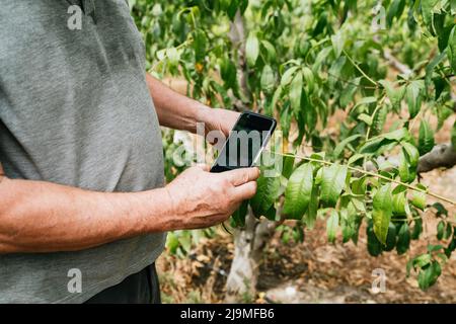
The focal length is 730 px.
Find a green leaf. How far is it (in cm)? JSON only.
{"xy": [382, 212], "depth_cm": 117.0}
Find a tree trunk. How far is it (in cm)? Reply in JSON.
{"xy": [247, 258], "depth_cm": 234.2}
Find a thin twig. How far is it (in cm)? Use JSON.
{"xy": [360, 69], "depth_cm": 166.1}
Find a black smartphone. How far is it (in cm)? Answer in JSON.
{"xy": [244, 142], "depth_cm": 123.1}
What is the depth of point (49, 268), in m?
1.167
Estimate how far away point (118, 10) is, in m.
1.266
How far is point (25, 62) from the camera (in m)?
1.084
